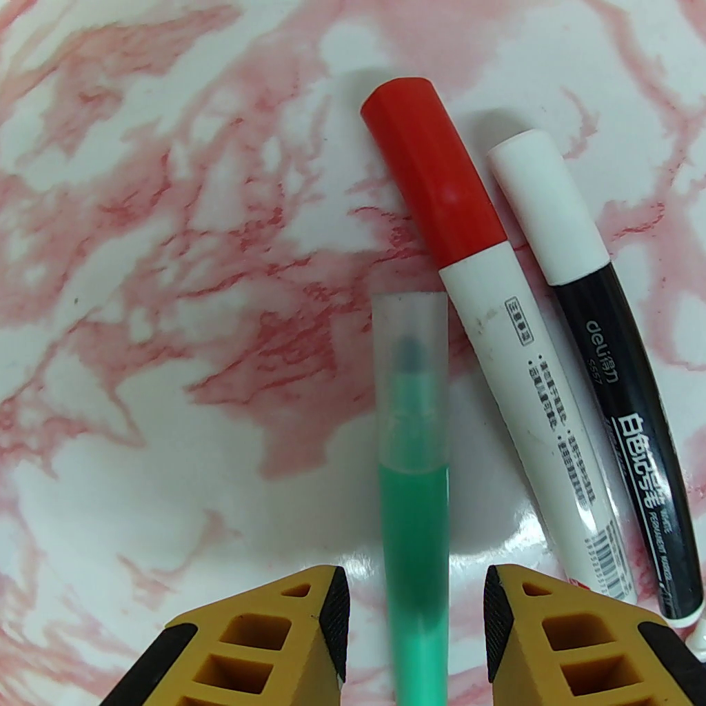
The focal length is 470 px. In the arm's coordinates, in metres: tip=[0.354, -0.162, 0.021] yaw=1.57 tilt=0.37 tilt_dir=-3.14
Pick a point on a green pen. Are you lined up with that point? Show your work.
Green pen: at (410, 325)
Going straight down, the gripper lands at: (391, 561)
Error right in the picture ~ 0.004 m
Error up in the picture ~ 0.051 m
Picture right, in the arm's axes = (cos(yaw), sin(yaw)) = (cos(1.57), sin(1.57)) = (0.001, 1.000)
Picture up, in the arm's axes = (-sin(yaw), cos(yaw)) = (-1.000, 0.001)
Move = error right * picture right + error up * picture up = 0.004 * (0.001, 1.000) + 0.051 * (-1.000, 0.001) = (-0.051, 0.004) m
Target = tip + move = (0.354, -0.162) + (-0.051, 0.004) = (0.303, -0.158) m
Distance to move = sqrt((-0.051)**2 + 0.004**2) = 0.051 m
Lined up (within 0.02 m)? 0.051 >= 0.02, so no
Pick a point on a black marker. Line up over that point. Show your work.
Black marker: at (529, 167)
Going straight down, the gripper lands at: (391, 561)
Error right in the picture ~ 0.028 m
Error up in the picture ~ 0.084 m
Picture right, in the arm's axes = (cos(yaw), sin(yaw)) = (cos(1.57), sin(1.57)) = (0.001, 1.000)
Picture up, in the arm's axes = (-sin(yaw), cos(yaw)) = (-1.000, 0.001)
Move = error right * picture right + error up * picture up = 0.028 * (0.001, 1.000) + 0.084 * (-1.000, 0.001) = (-0.084, 0.028) m
Target = tip + move = (0.354, -0.162) + (-0.084, 0.028) = (0.270, -0.134) m
Distance to move = sqrt((-0.084)**2 + 0.028**2) = 0.089 m
Lined up before the move (within 0.02 m)? 0.089 >= 0.02, so no
